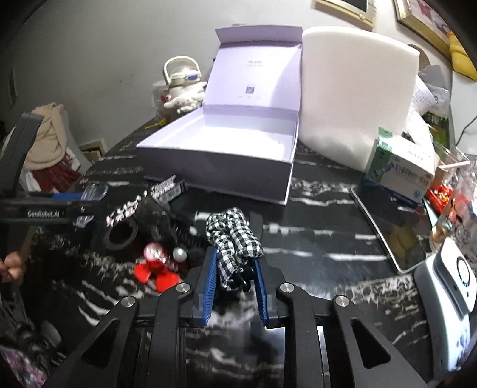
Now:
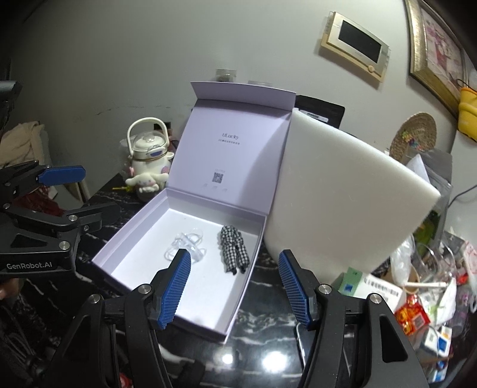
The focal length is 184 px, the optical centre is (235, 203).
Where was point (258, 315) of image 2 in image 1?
[311, 182]
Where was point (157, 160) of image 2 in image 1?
[193, 85]
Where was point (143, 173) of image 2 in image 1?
[181, 95]
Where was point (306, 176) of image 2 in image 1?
[323, 67]
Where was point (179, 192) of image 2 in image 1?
[216, 108]
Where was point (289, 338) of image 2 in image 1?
[348, 201]
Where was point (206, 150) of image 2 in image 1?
[236, 74]
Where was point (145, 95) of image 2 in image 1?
[167, 55]
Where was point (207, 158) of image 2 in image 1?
[238, 78]
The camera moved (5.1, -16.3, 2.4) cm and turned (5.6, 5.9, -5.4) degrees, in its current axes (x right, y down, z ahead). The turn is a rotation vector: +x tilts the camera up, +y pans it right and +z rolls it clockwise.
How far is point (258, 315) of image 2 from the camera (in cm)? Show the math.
In image 1: (311, 182)
Lens distortion: too large to triangulate
Depth ≈ 23.7 cm
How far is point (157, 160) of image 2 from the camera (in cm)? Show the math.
In image 1: (193, 85)
Lens distortion: too large to triangulate
Depth ≈ 35.3 cm
